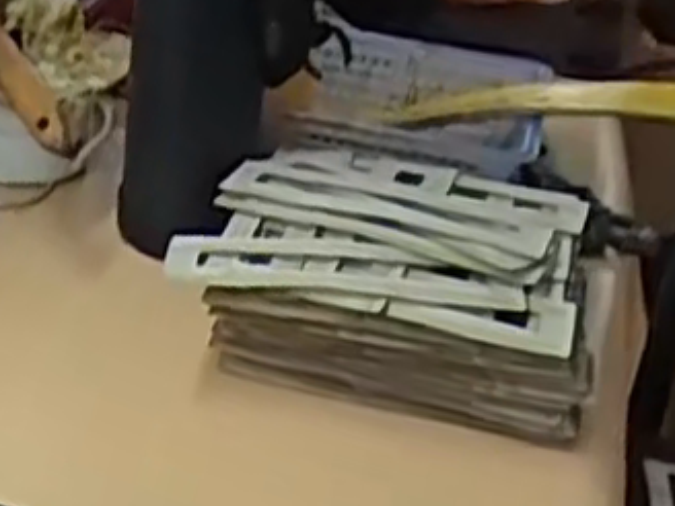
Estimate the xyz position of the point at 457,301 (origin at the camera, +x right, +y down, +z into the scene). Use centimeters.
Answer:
(5.1, 2.1, 55.5)

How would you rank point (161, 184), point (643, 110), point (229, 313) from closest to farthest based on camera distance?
point (229, 313), point (161, 184), point (643, 110)

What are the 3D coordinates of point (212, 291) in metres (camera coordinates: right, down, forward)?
(-0.055, 0.017, 0.550)

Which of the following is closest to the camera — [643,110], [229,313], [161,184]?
[229,313]

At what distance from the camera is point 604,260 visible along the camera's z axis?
0.727 metres

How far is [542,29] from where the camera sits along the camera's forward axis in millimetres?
2048

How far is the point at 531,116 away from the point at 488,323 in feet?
0.811

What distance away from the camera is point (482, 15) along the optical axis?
2.162 m

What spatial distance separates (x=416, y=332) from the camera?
54.7cm

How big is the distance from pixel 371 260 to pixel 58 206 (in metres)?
0.225

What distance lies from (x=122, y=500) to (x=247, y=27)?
24.7 cm

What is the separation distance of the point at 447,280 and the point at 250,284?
0.286ft

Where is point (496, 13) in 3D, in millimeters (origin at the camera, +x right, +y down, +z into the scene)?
(272, -413, 2192)

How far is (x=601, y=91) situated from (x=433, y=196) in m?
0.151

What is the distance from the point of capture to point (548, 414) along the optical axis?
21.92 inches

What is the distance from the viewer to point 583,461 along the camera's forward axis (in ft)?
1.869

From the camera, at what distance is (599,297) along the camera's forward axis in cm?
72.8

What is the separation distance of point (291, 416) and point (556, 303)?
130 millimetres

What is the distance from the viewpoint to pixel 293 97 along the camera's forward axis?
710 millimetres

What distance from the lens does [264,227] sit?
0.598 m

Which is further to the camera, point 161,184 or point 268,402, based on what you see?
point 161,184

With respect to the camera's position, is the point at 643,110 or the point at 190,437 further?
the point at 643,110

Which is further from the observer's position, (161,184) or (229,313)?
(161,184)
